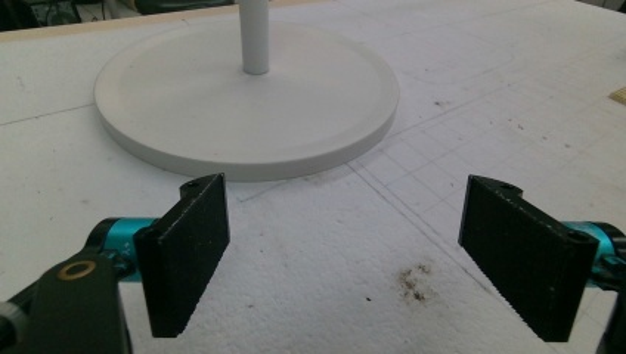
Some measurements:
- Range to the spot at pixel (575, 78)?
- roughly 29.8cm
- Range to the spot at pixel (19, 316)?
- roughly 5.7cm
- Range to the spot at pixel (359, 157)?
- roughly 18.7cm
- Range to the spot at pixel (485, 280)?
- roughly 13.4cm
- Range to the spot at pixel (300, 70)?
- roughly 23.7cm
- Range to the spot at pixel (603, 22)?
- roughly 44.4cm
